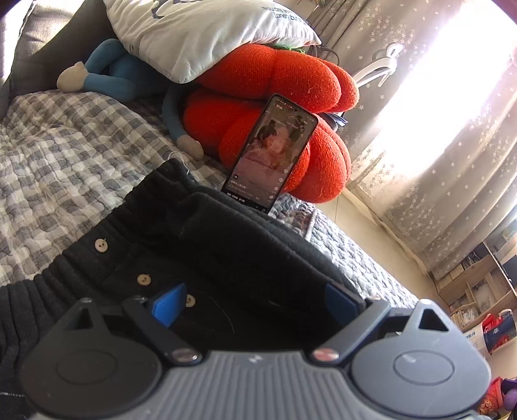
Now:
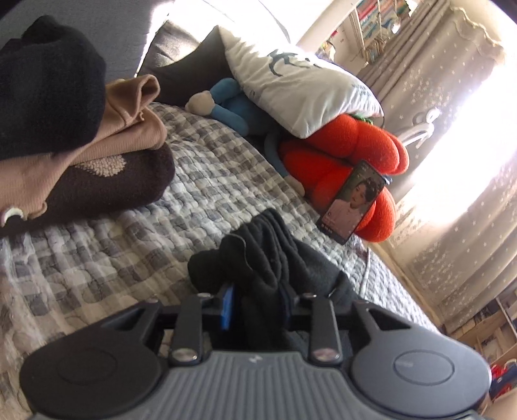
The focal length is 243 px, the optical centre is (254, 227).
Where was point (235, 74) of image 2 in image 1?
[116, 33]
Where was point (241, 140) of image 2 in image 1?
[116, 107]
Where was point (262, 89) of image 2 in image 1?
[139, 39]
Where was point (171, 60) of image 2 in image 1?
[43, 42]
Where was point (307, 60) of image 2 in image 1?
out of view
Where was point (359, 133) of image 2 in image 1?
[275, 63]
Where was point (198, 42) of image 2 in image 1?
[72, 13]
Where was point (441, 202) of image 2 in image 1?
[414, 144]
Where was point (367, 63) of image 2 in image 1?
[317, 6]
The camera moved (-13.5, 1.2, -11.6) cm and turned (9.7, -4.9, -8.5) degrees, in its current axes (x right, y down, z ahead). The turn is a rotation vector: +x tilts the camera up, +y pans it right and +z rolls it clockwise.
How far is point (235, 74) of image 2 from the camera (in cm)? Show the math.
Same point in image 1: (116, 33)
Lens distortion: too large to triangulate
Depth by eye ≈ 47.4 cm
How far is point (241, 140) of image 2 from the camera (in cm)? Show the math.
Same point in image 1: (116, 107)
Lens distortion: too large to triangulate
Depth by eye ≈ 45.4 cm
